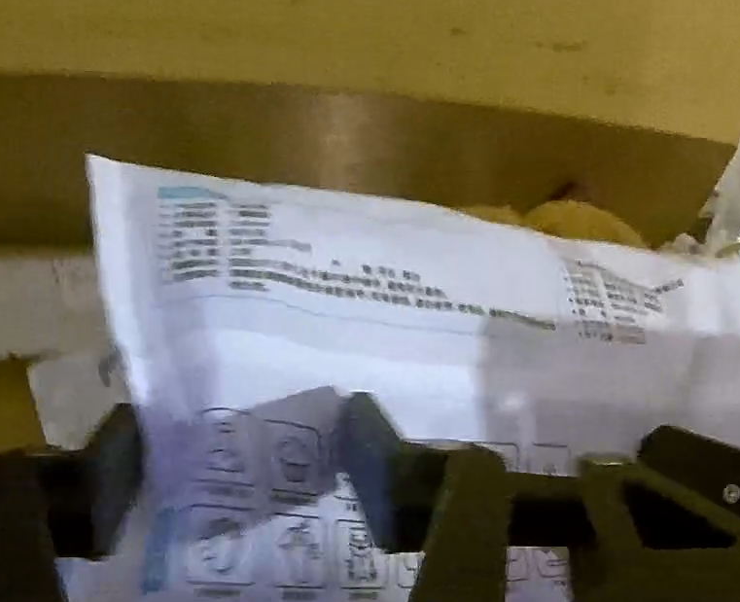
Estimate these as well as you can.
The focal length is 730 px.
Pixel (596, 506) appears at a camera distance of 8.7 cm.
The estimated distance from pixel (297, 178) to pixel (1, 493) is 24.3 cm.
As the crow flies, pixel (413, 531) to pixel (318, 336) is 6.4 cm.
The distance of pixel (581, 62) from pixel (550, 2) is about 3.8 cm.
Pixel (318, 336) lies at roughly 15.9 cm from the camera.
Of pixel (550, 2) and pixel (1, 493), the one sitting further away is pixel (550, 2).
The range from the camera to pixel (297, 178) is 31.0 cm.
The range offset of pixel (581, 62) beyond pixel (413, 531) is 20.6 cm.
